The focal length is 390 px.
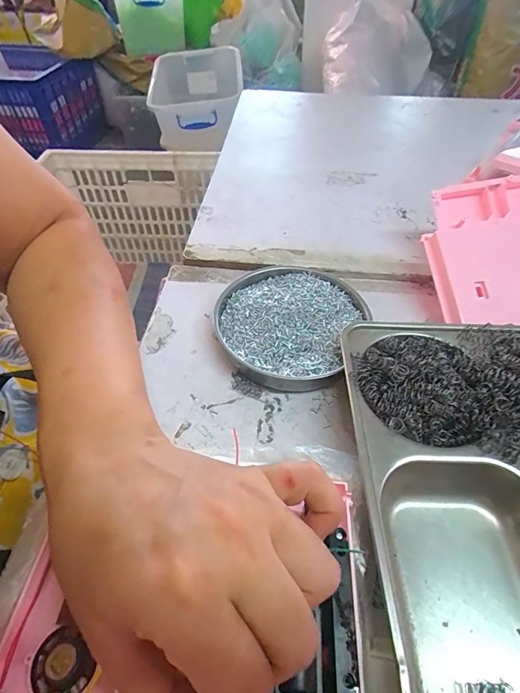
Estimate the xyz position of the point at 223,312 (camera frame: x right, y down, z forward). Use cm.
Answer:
(-3.3, -3.1, 35.6)

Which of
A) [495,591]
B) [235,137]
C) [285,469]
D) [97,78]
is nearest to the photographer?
[285,469]

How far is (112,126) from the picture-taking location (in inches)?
85.38

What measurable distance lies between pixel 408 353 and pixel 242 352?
5.09 inches

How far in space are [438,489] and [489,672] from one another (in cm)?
9.0

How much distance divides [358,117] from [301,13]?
1.992m

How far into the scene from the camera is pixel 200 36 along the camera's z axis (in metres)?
2.105

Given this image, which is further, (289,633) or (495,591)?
(495,591)

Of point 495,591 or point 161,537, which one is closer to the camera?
point 161,537

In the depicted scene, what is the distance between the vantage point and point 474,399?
25.3 centimetres

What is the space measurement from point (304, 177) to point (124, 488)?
520 mm

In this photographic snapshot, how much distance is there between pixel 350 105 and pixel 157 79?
1.376 metres

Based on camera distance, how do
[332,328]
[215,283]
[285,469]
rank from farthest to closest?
1. [215,283]
2. [332,328]
3. [285,469]

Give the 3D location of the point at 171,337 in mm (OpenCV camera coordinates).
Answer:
(-81, -8, 355)

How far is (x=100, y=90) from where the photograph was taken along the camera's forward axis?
214.0 centimetres

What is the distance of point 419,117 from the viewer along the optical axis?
70.3 cm

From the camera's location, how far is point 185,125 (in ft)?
4.824

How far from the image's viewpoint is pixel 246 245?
436 millimetres

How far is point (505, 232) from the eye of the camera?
38.9 cm

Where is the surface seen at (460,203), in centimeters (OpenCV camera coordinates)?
(20.7, -14.8, 39.9)

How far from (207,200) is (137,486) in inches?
16.54

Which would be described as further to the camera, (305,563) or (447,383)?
(447,383)

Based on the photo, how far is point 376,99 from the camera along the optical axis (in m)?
0.783
